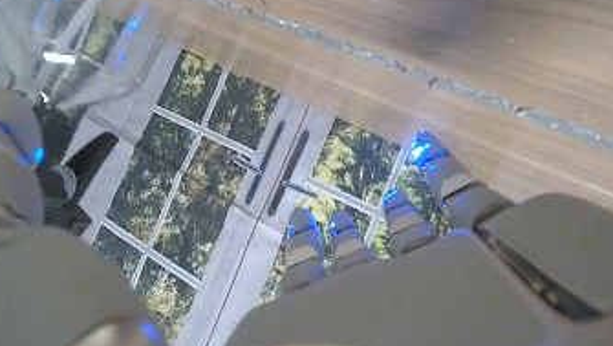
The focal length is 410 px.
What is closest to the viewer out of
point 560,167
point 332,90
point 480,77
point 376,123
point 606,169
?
point 480,77

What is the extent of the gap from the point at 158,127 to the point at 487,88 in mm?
604

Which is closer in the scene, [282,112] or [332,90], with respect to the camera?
[332,90]

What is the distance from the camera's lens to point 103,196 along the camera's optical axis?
0.743 meters

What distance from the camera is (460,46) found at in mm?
210

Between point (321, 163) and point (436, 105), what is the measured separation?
28.3 cm

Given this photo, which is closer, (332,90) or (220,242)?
(332,90)

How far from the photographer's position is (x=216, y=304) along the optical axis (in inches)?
23.76

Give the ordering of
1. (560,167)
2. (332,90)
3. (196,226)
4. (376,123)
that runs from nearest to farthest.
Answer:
(560,167), (332,90), (376,123), (196,226)

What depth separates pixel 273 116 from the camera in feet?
2.067

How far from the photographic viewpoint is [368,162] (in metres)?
0.553

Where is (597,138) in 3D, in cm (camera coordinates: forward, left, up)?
(22.1, -16.8, 1.9)

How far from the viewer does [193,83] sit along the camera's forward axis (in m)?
0.712

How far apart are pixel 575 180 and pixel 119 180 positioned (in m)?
0.680

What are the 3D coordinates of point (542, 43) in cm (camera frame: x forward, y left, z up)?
(16.9, -10.4, 5.2)

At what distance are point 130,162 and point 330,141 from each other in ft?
1.202

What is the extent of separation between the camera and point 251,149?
63.4 centimetres

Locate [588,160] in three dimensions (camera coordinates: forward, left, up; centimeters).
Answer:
(25.7, -18.9, 0.8)

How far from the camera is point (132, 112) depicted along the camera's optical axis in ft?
2.487

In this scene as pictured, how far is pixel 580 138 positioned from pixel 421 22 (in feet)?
0.392

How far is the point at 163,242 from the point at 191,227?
5.4 centimetres

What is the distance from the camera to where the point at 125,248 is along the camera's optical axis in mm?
698

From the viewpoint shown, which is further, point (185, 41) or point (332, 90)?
point (185, 41)
